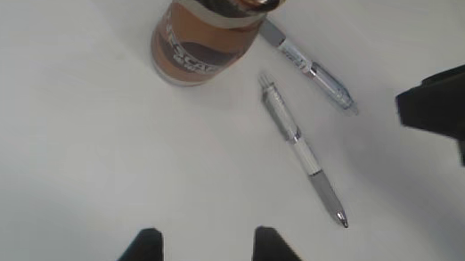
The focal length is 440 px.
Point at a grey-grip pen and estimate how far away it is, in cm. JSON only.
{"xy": [273, 101], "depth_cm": 37.3}
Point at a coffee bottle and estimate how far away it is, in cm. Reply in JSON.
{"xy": [209, 26], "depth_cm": 24.8}
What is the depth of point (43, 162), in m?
0.306
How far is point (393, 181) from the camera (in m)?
0.405
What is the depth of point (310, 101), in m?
0.385
